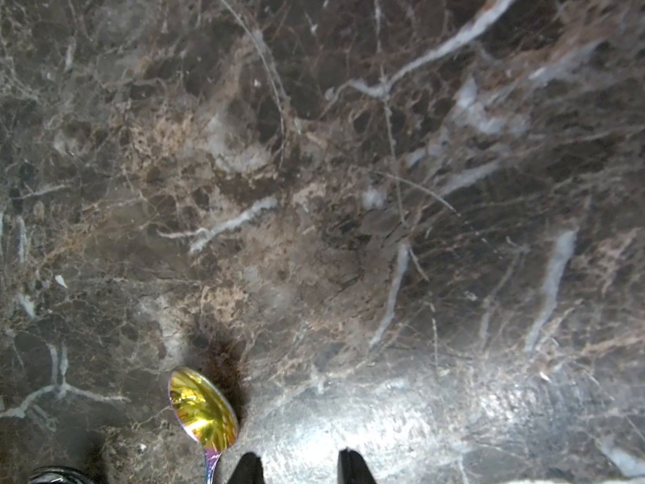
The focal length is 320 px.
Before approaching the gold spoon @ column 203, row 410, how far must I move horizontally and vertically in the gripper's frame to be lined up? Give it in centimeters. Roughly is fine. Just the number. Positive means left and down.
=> 4, 3
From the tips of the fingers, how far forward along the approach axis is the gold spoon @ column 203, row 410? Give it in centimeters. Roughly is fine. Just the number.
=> 5
